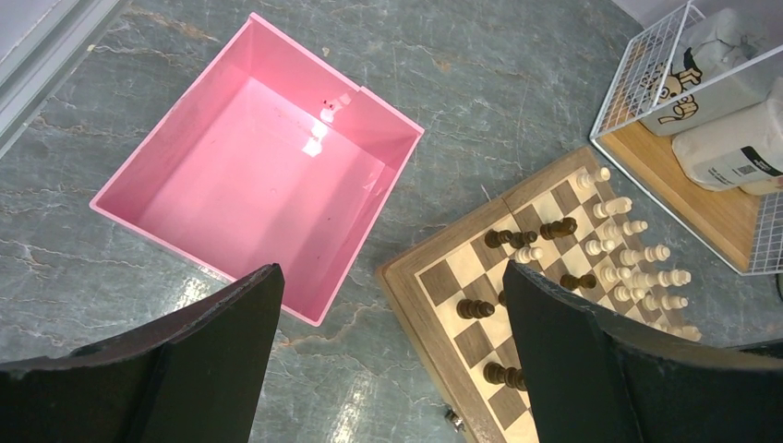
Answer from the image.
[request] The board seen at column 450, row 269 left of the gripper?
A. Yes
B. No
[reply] B
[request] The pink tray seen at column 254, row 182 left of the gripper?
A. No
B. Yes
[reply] B
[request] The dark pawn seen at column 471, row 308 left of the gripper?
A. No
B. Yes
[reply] A
